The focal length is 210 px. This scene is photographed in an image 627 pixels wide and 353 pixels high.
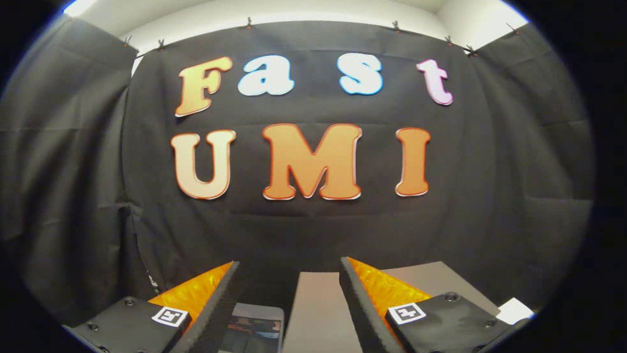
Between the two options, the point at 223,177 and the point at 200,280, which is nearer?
the point at 200,280

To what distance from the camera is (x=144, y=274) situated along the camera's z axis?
2.152 feet

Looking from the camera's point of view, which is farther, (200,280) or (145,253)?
(145,253)

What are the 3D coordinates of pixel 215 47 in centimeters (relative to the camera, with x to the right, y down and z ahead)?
(-46.7, -74.5, 74.8)

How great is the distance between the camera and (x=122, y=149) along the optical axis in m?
0.69

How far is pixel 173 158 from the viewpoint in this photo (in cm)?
75.9

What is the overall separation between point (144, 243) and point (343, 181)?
98.8cm

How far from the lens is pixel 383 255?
77.4 centimetres

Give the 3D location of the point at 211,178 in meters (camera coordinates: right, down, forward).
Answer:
(-0.404, 0.011, 0.756)

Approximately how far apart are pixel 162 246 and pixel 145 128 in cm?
68.3

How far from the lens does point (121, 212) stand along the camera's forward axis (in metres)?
0.63

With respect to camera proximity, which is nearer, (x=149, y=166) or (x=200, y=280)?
(x=200, y=280)

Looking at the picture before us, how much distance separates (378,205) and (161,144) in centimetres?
98.9

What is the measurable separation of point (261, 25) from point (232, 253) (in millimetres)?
1261

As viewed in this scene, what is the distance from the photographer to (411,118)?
759mm

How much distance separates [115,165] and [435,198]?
1497mm

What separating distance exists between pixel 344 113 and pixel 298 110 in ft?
0.58

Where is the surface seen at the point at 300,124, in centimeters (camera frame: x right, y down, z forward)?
(-4.7, -22.2, 75.3)

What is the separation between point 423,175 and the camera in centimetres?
76.3

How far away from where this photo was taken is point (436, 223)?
0.77 meters

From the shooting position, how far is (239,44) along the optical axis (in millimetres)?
751
